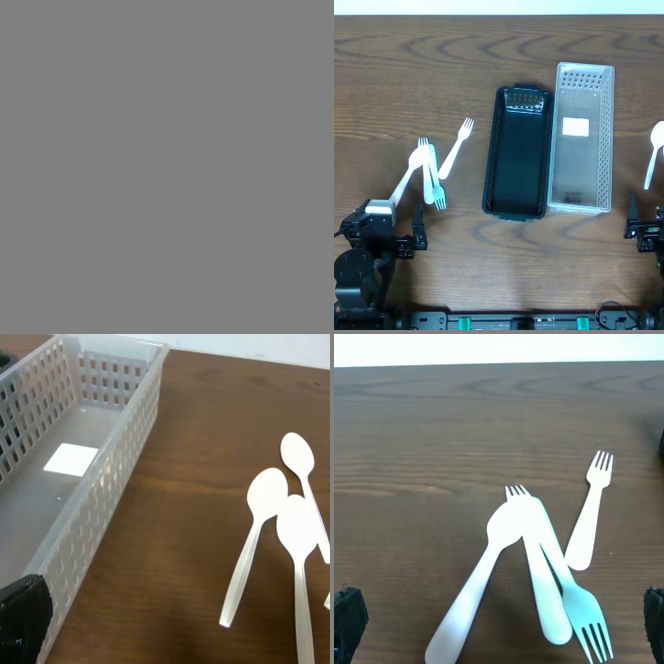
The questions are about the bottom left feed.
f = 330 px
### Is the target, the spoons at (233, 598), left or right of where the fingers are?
right

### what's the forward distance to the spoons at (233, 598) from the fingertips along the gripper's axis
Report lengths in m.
0.117 m

